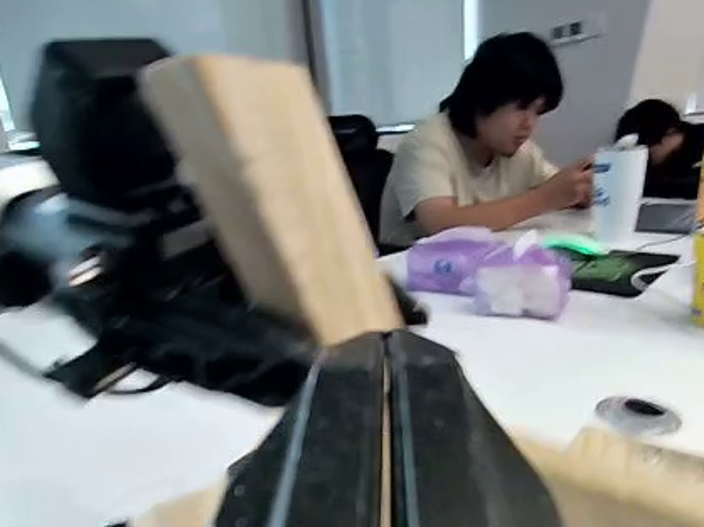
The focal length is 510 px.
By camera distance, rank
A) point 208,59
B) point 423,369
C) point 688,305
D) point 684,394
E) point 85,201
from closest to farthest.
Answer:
point 423,369 < point 208,59 < point 85,201 < point 684,394 < point 688,305

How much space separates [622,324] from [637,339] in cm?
3.1

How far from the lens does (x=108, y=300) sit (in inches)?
7.03

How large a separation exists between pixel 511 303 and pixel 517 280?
2.5 cm

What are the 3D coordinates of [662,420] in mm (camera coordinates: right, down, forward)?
(194, 97, 303)

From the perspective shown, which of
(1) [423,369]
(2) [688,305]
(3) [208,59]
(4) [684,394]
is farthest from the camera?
(2) [688,305]

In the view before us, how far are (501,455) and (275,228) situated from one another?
0.100m

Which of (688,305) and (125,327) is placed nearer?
(125,327)

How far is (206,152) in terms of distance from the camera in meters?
0.149

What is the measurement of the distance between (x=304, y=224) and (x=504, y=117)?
101.4 cm

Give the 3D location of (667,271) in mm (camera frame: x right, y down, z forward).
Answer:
(360, 10, 573)

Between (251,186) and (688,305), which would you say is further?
(688,305)

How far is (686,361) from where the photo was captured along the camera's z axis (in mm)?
371

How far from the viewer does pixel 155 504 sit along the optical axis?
28.2 cm

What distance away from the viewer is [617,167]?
0.841 meters

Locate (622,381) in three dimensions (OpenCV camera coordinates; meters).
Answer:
(0.194, 0.085, 0.353)

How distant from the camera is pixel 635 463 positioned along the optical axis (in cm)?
26.0

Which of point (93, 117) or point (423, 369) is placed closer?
point (423, 369)

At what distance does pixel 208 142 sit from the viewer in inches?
5.79

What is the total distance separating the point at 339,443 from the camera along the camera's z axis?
6.1cm

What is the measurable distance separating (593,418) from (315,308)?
0.248 m

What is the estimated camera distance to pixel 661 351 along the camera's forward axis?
1.290 ft

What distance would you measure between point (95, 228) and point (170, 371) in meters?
0.061
